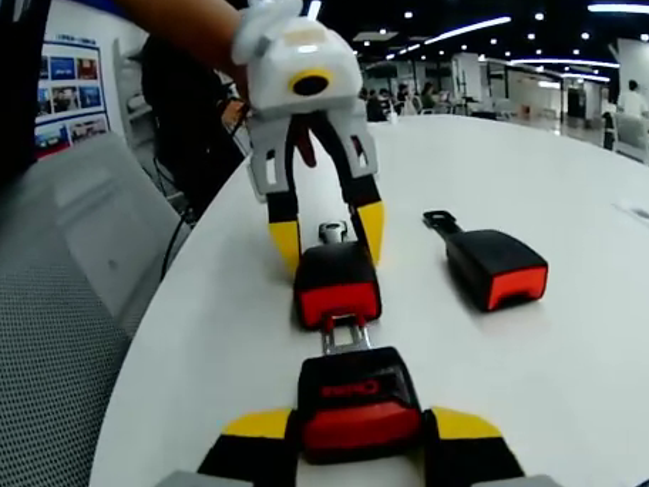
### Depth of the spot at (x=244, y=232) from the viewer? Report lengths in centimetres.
33.2 cm.

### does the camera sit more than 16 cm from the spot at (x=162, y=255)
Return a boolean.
True

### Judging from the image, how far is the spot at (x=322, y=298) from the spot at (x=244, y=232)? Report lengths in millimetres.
194 mm.

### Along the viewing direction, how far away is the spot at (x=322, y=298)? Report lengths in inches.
6.5 in.

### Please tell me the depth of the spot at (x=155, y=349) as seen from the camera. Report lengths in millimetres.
179 mm.

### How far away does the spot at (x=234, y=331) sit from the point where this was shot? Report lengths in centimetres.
18.5 cm.

